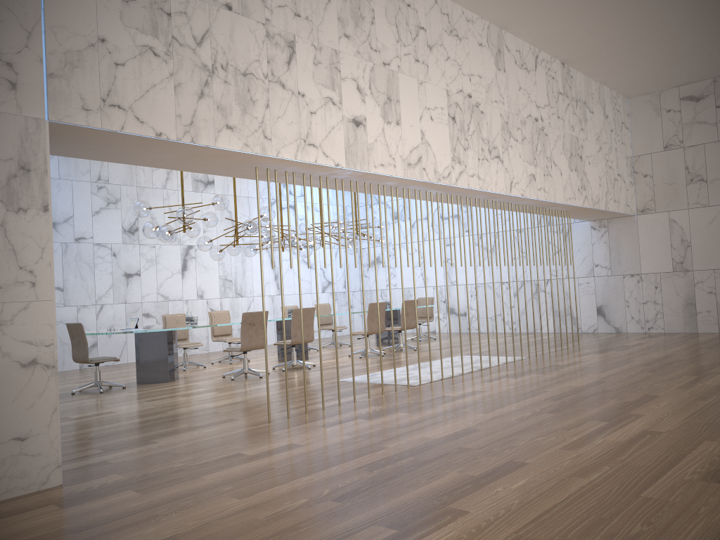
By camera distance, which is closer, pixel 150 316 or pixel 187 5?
pixel 187 5

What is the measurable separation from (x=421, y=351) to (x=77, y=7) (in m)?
8.74

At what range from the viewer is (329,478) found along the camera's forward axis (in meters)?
4.01

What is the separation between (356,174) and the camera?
22.8ft

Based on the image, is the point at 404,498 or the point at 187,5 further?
the point at 187,5

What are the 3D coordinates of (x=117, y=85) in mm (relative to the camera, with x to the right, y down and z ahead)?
(-1831, -1395, 4714)

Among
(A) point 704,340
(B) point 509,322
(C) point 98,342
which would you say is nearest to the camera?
(A) point 704,340

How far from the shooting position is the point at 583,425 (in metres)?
5.08

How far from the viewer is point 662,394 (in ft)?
20.5

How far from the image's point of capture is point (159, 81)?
4.98 metres

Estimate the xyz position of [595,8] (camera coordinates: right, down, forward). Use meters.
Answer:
(3.31, -3.69, 8.78)

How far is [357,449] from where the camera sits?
15.5 ft

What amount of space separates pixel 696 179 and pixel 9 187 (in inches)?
487

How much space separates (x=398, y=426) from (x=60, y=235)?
9.35 metres

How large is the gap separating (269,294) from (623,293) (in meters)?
8.37

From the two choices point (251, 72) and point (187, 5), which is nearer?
point (187, 5)

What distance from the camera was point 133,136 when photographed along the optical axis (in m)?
4.85

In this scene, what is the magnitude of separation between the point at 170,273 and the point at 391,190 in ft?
26.0

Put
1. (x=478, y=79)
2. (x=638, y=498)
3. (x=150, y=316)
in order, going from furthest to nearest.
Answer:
(x=150, y=316) → (x=478, y=79) → (x=638, y=498)

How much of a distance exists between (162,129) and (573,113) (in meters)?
8.31

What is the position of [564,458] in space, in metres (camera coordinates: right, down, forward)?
(1.37, 1.26, 4.17)

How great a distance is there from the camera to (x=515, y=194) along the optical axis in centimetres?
928

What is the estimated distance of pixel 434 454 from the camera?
4.45 meters
